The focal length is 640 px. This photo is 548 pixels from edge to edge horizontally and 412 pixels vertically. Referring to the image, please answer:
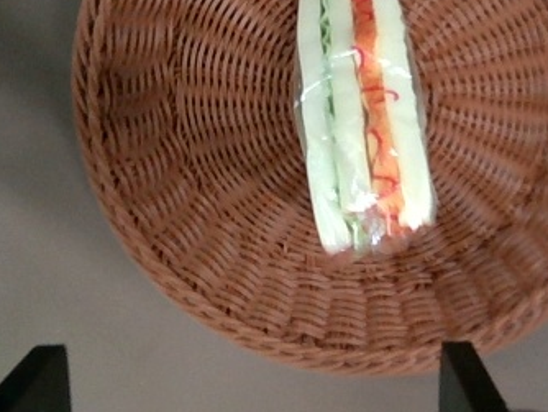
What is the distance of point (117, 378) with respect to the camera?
17.52 inches

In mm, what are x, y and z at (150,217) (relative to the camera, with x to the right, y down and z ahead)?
(-66, 5, 354)

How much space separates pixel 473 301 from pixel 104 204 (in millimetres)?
203

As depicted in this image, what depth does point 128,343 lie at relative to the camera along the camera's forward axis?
0.436 metres

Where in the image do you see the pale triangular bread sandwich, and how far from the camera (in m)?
[366,105], 0.267 m

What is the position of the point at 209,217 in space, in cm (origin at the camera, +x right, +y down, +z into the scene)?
(-3.7, 0.6, 37.6)

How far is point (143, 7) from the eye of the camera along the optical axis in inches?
12.94

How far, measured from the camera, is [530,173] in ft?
1.111

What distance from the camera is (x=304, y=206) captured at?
1.206 feet

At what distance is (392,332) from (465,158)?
0.103m

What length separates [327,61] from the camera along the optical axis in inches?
11.14

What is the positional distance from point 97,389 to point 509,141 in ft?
1.022

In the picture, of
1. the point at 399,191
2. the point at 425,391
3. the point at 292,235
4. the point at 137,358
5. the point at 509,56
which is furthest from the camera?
the point at 137,358

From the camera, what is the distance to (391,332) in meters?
0.352

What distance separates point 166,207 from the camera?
0.363 meters

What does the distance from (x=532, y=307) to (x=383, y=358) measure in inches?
3.22

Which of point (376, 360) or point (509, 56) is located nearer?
point (509, 56)

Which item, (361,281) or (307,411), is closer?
(361,281)
